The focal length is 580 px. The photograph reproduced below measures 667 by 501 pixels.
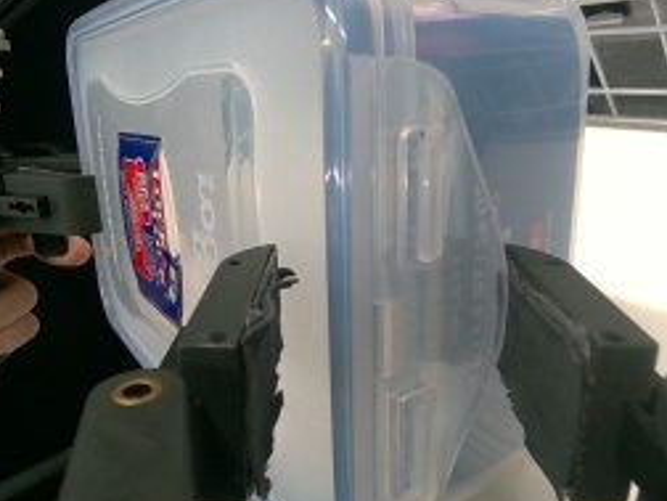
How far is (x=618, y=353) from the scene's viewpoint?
0.228ft

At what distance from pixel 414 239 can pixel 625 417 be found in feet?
0.126

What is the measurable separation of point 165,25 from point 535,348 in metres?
0.158

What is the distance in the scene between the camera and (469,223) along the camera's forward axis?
0.313ft

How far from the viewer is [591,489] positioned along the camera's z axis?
0.074 m

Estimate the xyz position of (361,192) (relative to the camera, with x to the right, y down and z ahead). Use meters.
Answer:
(0.004, -0.009, 0.086)

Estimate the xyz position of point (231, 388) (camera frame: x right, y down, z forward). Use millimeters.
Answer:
(-12, 17, 69)

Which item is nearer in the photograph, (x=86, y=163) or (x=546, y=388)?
(x=546, y=388)

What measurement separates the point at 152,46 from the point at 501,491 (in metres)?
0.306

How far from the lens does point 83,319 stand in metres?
1.174

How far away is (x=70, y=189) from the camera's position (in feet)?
0.743

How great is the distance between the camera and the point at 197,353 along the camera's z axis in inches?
2.69

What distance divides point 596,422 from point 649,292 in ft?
1.180

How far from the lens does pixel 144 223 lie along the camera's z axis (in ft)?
0.778

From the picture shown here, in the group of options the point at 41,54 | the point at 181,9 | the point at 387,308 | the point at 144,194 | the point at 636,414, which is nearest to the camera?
the point at 636,414

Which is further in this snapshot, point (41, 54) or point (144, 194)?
point (41, 54)

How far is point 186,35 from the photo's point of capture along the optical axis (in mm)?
175

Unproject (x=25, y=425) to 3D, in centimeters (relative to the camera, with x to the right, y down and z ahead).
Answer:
(-64.3, 36.5, 119.6)

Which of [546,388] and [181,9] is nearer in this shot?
[546,388]

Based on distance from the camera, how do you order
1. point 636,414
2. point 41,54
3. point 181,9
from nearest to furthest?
point 636,414, point 181,9, point 41,54

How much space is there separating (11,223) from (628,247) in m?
0.392

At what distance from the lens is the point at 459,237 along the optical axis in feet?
0.310
